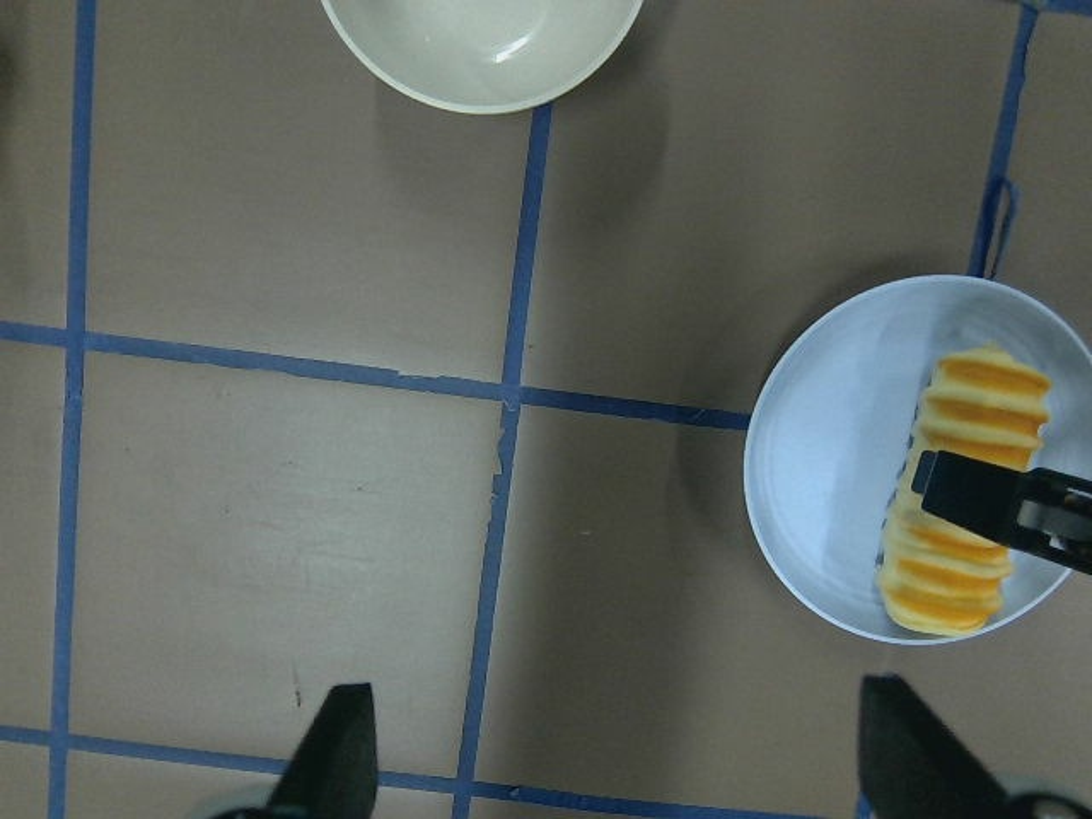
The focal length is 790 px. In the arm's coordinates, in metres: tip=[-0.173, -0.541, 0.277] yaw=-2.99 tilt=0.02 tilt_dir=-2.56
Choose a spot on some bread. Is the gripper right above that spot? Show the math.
Bread: pixel (942, 572)
Spot straight below the gripper: (568, 461)
Gap right in the picture ~ 0.192 m
Gap up in the picture ~ -0.055 m
Picture right, in the arm's axes = (cos(yaw), sin(yaw)) = (cos(-2.99), sin(-2.99)) = (-0.989, -0.151)
Picture up, in the arm's axes = (-sin(yaw), cos(yaw)) = (0.151, -0.989)
Move = gap right * picture right + gap up * picture up = 0.192 * (-0.989, -0.151) + (-0.055) * (0.151, -0.989) = (-0.198, 0.025) m
Target = tip + move = (-0.173, -0.541) + (-0.198, 0.025) = (-0.371, -0.516) m
Distance to move = sqrt((-0.198)**2 + 0.025**2) = 0.200 m
Lined up (within 0.02 m)? 0.200 >= 0.02, so no
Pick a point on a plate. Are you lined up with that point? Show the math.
Plate: pixel (824, 453)
Spot straight below the gripper: (568, 461)
Gap right in the picture ~ 0.143 m
Gap up in the picture ~ 0.002 m
Picture right, in the arm's axes = (cos(yaw), sin(yaw)) = (cos(-2.99), sin(-2.99)) = (-0.989, -0.151)
Picture up, in the arm's axes = (-sin(yaw), cos(yaw)) = (0.151, -0.989)
Move = gap right * picture right + gap up * picture up = 0.143 * (-0.989, -0.151) + 0.002 * (0.151, -0.989) = (-0.141, -0.024) m
Target = tip + move = (-0.173, -0.541) + (-0.141, -0.024) = (-0.314, -0.565) m
Distance to move = sqrt((-0.141)**2 + (-0.024)**2) = 0.143 m
Lined up (within 0.02 m)? 0.143 >= 0.02, so no
